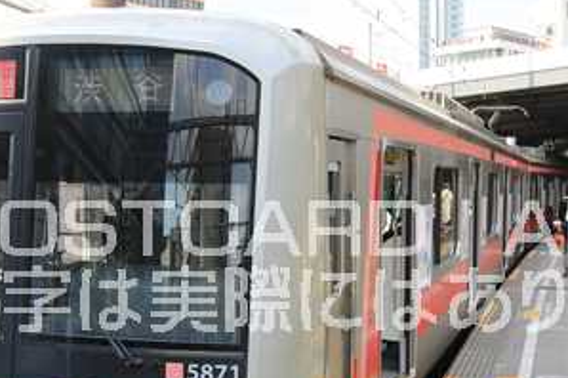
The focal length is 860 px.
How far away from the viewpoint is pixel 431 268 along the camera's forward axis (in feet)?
21.0

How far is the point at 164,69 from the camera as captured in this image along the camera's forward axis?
3451mm

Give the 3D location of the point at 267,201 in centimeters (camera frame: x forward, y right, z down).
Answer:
(338, -6, 5)

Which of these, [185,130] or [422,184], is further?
[422,184]

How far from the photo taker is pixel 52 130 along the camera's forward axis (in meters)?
3.53

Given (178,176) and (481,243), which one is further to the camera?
(481,243)

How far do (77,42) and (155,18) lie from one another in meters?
0.33

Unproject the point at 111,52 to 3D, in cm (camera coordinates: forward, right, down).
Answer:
(352, -69, -54)

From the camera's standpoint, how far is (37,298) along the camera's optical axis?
3.50 meters

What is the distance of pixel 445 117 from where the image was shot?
7282 mm

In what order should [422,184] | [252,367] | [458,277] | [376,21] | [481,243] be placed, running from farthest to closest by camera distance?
[376,21], [481,243], [458,277], [422,184], [252,367]

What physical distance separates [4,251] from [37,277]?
19 cm

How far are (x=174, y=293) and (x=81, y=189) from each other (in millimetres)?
568

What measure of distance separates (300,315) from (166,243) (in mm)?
607

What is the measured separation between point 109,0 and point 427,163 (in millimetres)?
2929

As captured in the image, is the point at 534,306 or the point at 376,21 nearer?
the point at 534,306

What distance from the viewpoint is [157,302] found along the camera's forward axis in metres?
3.38

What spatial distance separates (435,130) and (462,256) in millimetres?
1873

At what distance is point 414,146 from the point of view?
19.1 feet

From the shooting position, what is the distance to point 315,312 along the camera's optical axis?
3.57m

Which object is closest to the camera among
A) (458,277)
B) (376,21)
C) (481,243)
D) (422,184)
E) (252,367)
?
(252,367)

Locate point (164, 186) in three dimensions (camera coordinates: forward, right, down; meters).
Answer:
(3.42, -0.47, -0.01)

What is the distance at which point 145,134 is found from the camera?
345cm
